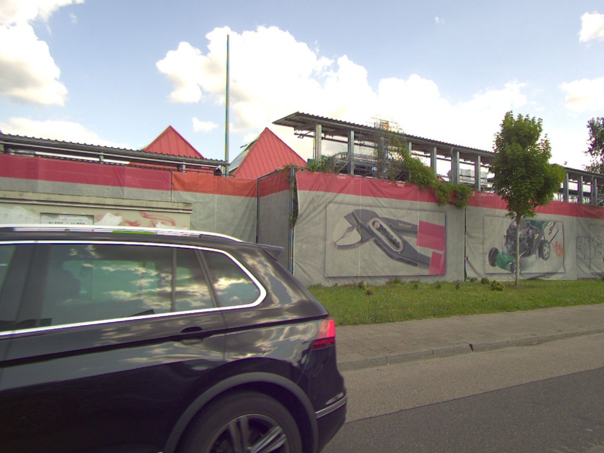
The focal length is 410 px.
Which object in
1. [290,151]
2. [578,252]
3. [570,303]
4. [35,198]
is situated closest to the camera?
[35,198]

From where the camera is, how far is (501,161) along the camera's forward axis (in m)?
16.7

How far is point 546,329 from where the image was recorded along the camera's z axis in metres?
8.64

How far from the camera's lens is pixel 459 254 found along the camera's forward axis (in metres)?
18.0

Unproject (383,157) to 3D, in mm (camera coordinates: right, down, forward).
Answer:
(3189, -2591, 15919)

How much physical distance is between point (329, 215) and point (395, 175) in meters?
4.42

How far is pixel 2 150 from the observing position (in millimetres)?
13074

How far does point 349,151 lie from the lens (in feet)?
50.5

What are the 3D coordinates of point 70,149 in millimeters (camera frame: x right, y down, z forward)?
(-8264, -2623, 14994)

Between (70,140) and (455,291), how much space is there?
45.2ft

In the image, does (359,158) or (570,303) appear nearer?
(570,303)

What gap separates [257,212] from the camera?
16654mm

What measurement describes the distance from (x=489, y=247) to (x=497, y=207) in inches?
74.7

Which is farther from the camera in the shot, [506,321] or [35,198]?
[35,198]

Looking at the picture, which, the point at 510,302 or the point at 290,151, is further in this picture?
the point at 290,151

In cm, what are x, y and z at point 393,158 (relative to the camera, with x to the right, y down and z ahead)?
(365, -259, 1621)

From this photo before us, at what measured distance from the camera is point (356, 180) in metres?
15.4

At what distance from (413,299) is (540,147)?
8.93 metres

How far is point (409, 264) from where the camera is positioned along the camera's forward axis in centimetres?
1646

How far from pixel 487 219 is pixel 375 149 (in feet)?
23.1

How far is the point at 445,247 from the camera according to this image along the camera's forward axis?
1754 cm

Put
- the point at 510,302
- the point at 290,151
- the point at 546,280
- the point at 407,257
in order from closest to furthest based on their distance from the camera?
1. the point at 510,302
2. the point at 407,257
3. the point at 546,280
4. the point at 290,151

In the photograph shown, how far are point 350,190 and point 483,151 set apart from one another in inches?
355
